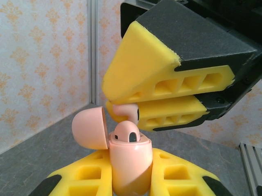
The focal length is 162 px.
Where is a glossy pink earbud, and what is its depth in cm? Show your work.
Location: (125, 110)
Edge pixels: (115, 114), (138, 114)
Apparent size = 138 − 115 = 23 px
Real size ≈ 1.2 cm
Distance = focal length × real size ÷ apparent size = 162 × 1.2 ÷ 23 = 8.5 cm
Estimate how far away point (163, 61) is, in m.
0.066
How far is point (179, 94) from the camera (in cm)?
8.3
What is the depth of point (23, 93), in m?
0.551
